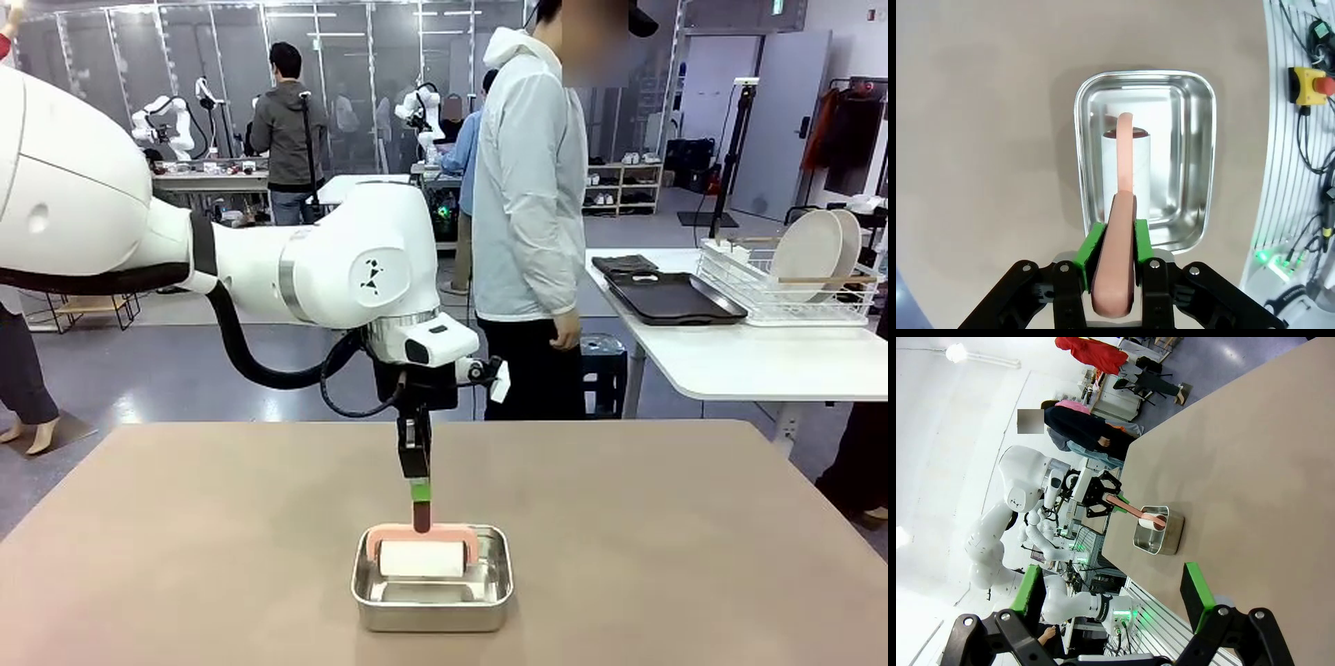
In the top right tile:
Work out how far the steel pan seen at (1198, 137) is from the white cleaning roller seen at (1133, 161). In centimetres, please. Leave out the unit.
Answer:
9.1
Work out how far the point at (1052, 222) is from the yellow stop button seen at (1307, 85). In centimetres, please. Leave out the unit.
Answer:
51.5
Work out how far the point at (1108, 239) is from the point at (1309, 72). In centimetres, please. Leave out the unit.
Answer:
50.3
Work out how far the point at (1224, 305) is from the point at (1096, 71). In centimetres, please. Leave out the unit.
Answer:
23.1
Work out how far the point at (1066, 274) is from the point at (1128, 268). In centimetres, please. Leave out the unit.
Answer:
3.0
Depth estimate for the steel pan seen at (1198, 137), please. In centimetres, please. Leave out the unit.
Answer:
24.5
